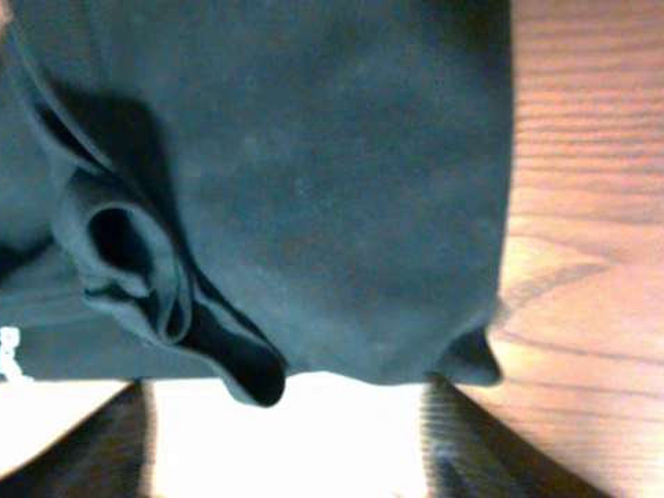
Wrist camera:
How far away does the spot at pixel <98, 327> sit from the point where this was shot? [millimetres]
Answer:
216
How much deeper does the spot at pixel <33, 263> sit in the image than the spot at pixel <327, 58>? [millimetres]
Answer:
33
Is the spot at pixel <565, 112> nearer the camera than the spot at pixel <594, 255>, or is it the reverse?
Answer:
spot at pixel <565, 112>
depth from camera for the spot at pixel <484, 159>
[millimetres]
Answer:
165
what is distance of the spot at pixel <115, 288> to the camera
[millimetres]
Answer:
166
